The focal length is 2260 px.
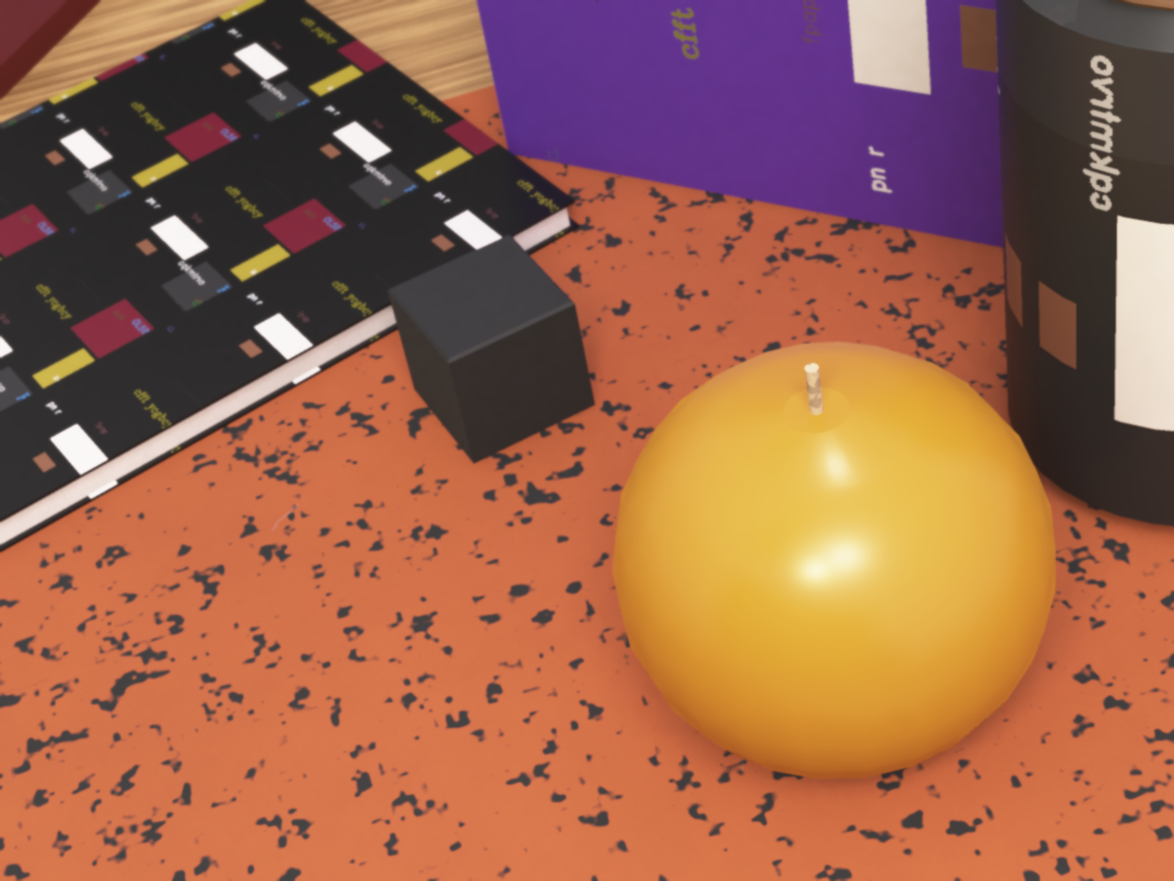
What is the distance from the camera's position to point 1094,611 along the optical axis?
18.27 inches

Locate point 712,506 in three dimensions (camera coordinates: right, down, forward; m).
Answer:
(0.022, 0.012, 0.402)

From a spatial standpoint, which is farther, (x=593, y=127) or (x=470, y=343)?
(x=593, y=127)

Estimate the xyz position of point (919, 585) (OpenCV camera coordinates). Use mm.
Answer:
(58, 25, 392)

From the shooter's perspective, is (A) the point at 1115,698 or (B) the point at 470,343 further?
(B) the point at 470,343

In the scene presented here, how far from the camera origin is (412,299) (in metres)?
0.52

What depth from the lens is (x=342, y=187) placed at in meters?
0.60

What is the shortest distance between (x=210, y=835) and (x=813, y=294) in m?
0.20

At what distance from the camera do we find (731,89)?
0.56 m

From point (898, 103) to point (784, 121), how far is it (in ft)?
0.11

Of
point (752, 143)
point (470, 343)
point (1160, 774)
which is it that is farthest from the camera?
point (752, 143)

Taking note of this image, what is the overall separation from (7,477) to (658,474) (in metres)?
0.19

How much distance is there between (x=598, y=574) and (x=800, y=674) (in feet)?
0.34

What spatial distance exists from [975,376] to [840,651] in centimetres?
14.5

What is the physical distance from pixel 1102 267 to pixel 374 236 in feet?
0.70

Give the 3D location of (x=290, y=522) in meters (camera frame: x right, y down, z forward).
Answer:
(-0.068, 0.019, 0.519)

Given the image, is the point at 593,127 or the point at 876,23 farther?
the point at 593,127

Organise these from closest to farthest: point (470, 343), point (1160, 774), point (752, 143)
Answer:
point (1160, 774) → point (470, 343) → point (752, 143)

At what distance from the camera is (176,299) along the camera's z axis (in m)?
0.57

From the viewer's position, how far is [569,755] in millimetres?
457

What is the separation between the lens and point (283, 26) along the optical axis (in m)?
0.66

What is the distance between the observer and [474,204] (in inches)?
22.95

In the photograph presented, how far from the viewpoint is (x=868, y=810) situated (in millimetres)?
436
